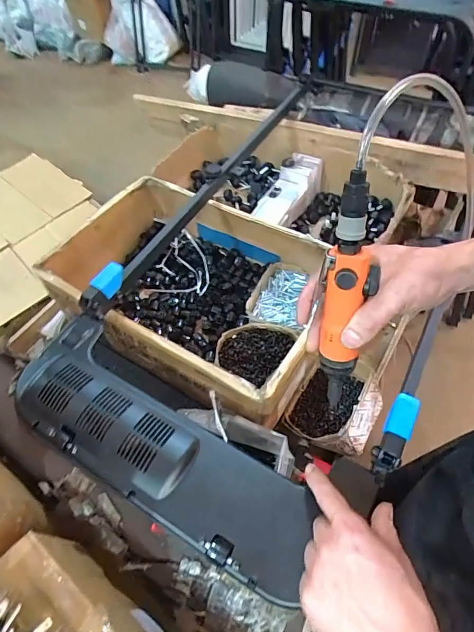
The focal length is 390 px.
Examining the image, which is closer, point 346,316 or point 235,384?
point 346,316

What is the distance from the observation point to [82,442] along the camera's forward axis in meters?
0.480

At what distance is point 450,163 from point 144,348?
32.35 inches

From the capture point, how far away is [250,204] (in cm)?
106.2

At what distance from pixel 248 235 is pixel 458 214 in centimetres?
58.5

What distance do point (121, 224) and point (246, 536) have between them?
2.399 feet

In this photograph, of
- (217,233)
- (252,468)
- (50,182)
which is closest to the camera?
(252,468)

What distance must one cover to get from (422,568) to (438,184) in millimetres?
867

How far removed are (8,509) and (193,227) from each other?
0.682 metres

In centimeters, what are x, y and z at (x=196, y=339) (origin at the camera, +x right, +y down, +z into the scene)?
(-8.5, 5.0, 82.2)

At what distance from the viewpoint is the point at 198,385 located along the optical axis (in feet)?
2.136

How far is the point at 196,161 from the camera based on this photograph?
122.3cm

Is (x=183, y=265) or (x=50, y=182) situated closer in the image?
(x=183, y=265)

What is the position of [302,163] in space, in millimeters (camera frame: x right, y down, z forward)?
(169, -389, 995)

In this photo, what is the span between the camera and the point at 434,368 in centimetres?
155.2

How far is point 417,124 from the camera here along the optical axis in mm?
933

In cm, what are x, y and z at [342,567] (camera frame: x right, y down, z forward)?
(8.8, 20.9, 32.4)

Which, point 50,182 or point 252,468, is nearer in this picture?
point 252,468

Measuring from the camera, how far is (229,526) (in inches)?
16.52

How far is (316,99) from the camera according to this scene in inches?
42.27

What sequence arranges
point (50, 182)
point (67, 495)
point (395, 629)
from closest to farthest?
1. point (395, 629)
2. point (67, 495)
3. point (50, 182)

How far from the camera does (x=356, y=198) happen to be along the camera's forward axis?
325mm

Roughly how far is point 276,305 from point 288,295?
0.033m
